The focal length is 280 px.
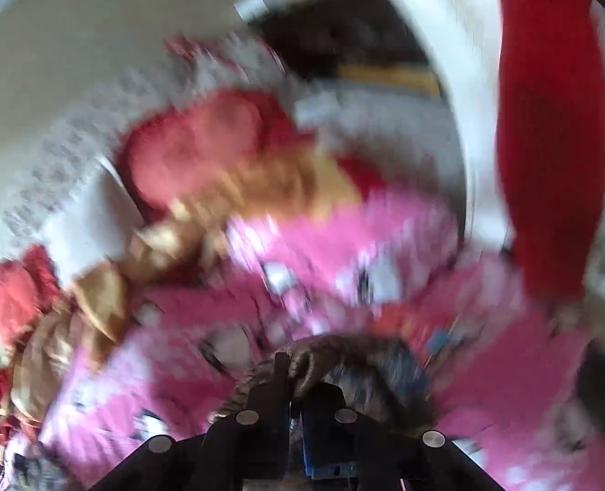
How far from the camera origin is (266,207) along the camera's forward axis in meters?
0.285

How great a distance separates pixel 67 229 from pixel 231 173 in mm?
524

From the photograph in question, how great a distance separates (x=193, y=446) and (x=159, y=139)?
0.715 meters

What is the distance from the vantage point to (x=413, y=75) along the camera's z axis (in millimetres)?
662

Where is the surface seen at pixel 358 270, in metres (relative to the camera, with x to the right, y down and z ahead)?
(0.054, 0.023, 0.265)

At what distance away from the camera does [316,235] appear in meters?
0.271

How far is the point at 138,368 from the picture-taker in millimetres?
206

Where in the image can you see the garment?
(357, 363)

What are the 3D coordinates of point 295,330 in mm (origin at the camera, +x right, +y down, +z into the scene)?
(-6, 79, 255)

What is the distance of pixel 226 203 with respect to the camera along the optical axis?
30.2cm

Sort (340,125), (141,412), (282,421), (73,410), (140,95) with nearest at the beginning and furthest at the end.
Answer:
(282,421)
(141,412)
(73,410)
(340,125)
(140,95)

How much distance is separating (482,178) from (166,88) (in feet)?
2.497

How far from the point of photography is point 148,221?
0.617m

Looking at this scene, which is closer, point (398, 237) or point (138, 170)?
point (398, 237)

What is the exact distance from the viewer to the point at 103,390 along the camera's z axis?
0.199 meters

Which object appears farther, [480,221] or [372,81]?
[372,81]

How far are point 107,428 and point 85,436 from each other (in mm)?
45

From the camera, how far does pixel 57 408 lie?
21.8 cm
